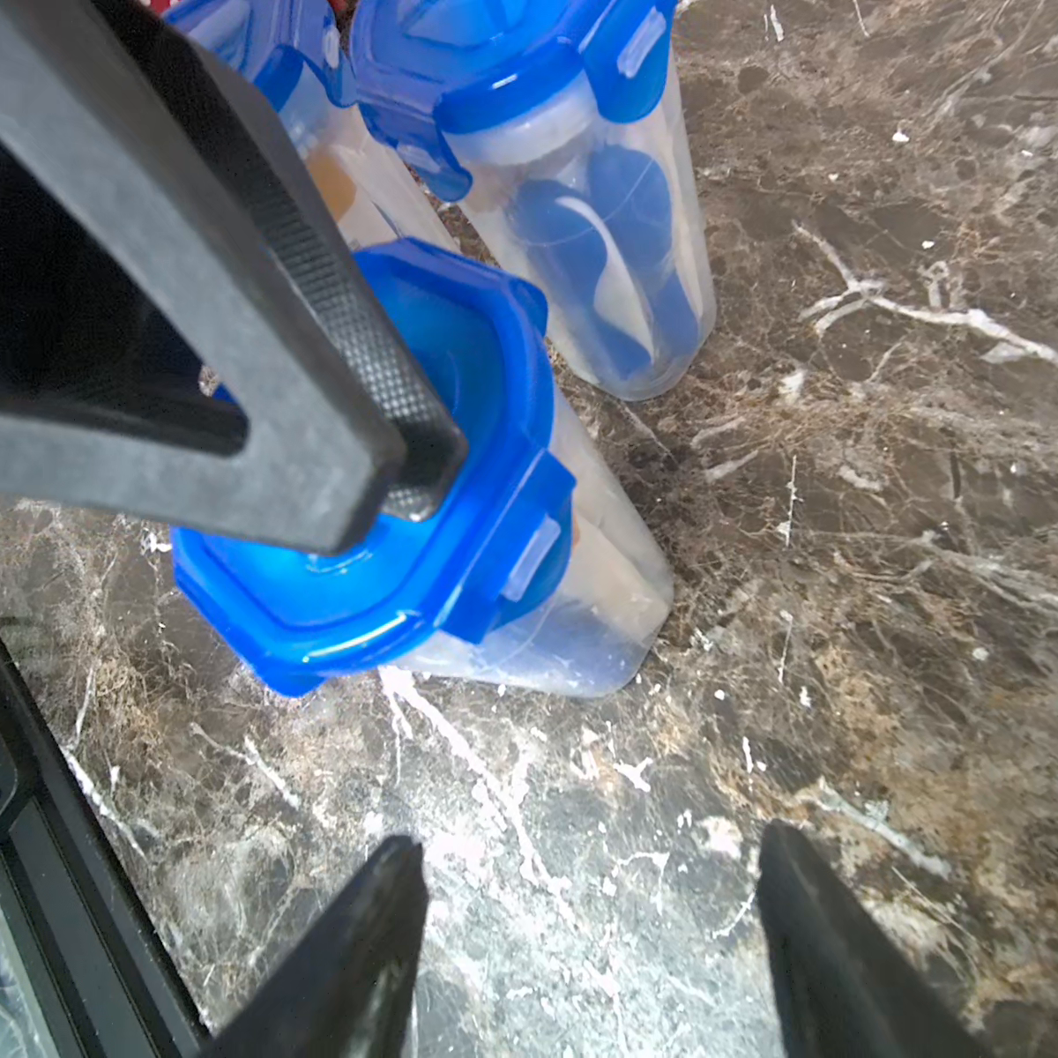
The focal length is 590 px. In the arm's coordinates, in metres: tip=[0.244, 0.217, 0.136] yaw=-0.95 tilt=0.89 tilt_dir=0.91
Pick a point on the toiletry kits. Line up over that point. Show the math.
Toiletry kits: at (607, 257)
Where the gripper would land: (713, 819)
Offset right in the image ≈ -0.009 m
Offset up in the image ≈ 0.156 m
Image right, in the arm's axes = (cos(yaw), sin(yaw)) = (cos(-0.95), sin(-0.95)) = (0.582, -0.813)
Image up, in the arm's axes = (-sin(yaw), cos(yaw)) = (0.813, 0.582)
Move = offset right · image right + offset up · image up = -0.009 · (0.582, -0.813) + 0.156 · (0.813, 0.582) = (0.122, 0.098) m
Target = tip + move = (0.244, 0.217) + (0.122, 0.098) = (0.366, 0.315) m
Length of the move = √(0.122² + 0.098²) = 0.156 m
Already lined up (within 0.02 m)? 0.156 ≥ 0.02, so no
